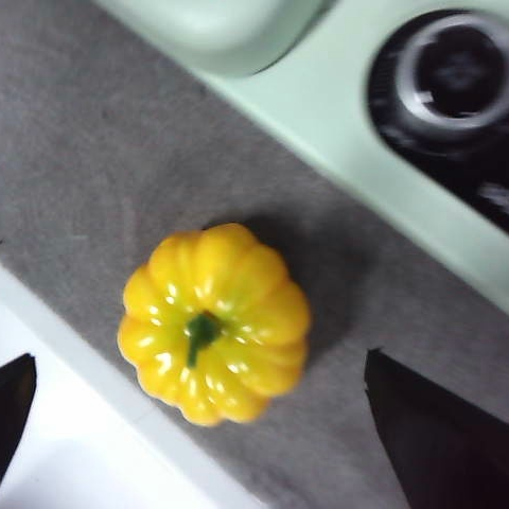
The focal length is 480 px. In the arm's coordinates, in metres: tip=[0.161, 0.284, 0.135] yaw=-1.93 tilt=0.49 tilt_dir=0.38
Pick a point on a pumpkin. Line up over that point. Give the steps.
Pumpkin: pixel (213, 322)
Where the gripper would land: (257, 328)
Error right in the image ~ -0.017 m
Error up in the image ~ 0.001 m
Image right, in the arm's axes = (cos(yaw), sin(yaw)) = (cos(-1.93), sin(-1.93)) = (-0.352, -0.936)
Image up, in the arm's axes = (-sin(yaw), cos(yaw)) = (0.936, -0.352)
Move = error right * image right + error up * image up = -0.017 * (-0.352, -0.936) + 0.001 * (0.936, -0.352) = (0.007, 0.016) m
Target = tip + move = (0.161, 0.284) + (0.007, 0.016) = (0.168, 0.300) m
Distance to move = sqrt(0.007**2 + 0.016**2) = 0.017 m
Already lined up (within 0.02 m)? 0.017 < 0.02, so yes
